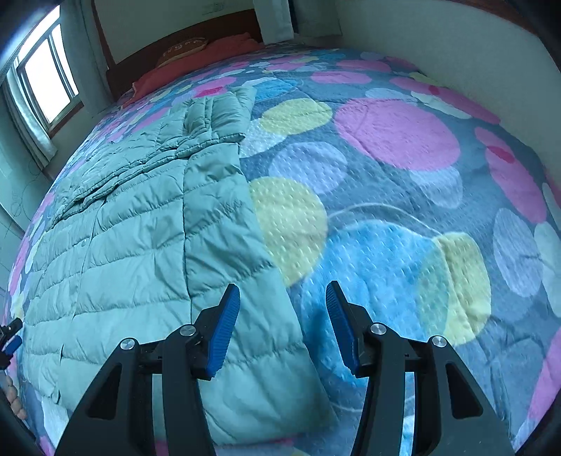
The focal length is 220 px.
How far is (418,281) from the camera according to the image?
0.12 meters

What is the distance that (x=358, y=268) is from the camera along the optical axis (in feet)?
0.45

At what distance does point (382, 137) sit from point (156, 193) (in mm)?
251

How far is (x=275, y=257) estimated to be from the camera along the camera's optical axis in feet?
0.50

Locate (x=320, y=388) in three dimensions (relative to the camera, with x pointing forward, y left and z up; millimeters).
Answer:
(92, -19, -82)

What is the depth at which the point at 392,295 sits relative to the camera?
0.12 m

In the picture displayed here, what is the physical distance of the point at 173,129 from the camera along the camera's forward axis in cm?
28.1

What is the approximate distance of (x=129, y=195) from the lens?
200mm

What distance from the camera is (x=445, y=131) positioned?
19.7 centimetres

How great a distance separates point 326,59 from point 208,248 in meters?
0.68

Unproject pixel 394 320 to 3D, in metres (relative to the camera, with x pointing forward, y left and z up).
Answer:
(0.112, -0.068, -0.052)

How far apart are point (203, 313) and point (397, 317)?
0.11m

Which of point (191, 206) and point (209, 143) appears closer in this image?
point (191, 206)

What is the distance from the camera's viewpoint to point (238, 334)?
0.11 metres

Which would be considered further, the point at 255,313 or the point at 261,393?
the point at 255,313

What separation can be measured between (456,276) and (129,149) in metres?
0.45
